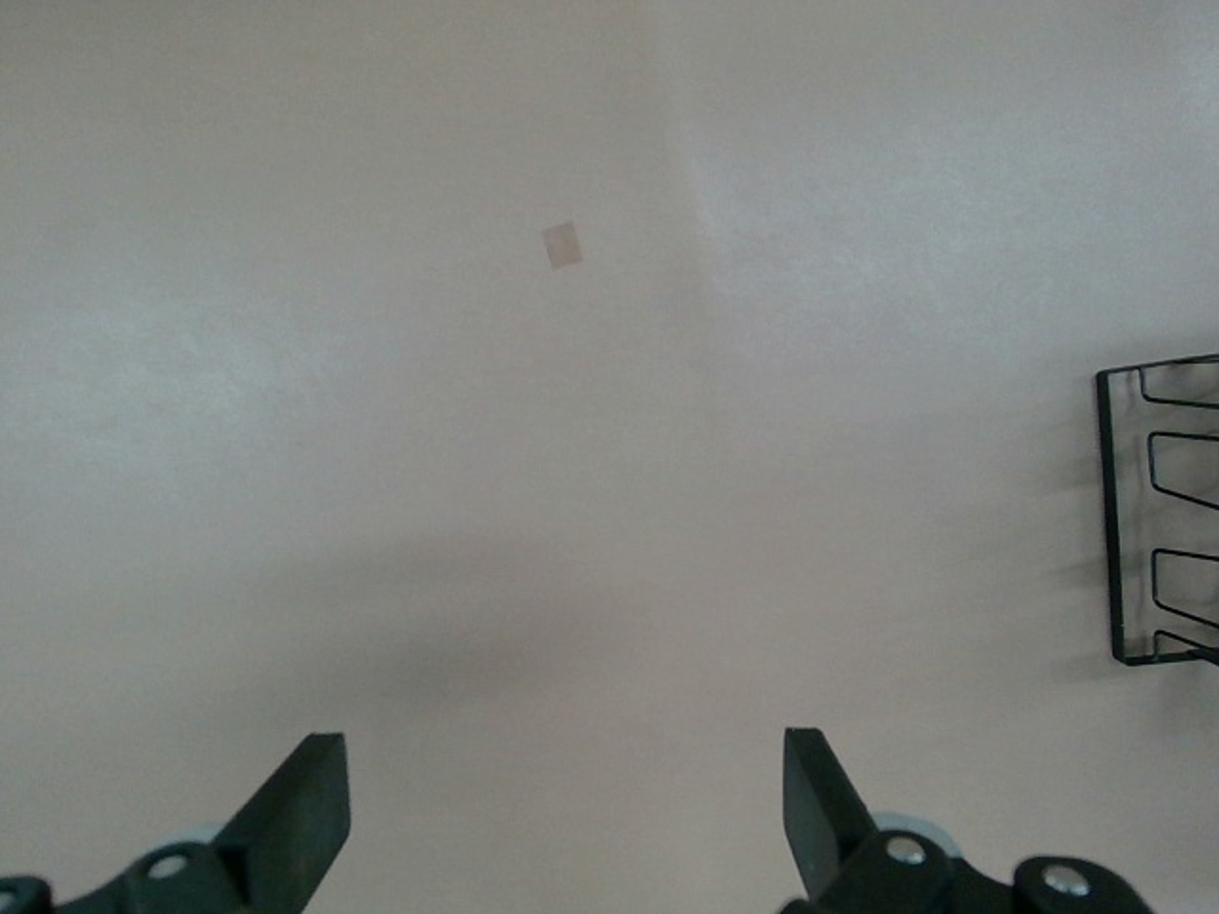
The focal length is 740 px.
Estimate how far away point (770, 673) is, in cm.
57.4
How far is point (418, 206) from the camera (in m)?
0.55
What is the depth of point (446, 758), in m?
0.59
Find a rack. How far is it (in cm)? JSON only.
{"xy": [1157, 513], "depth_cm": 54.9}
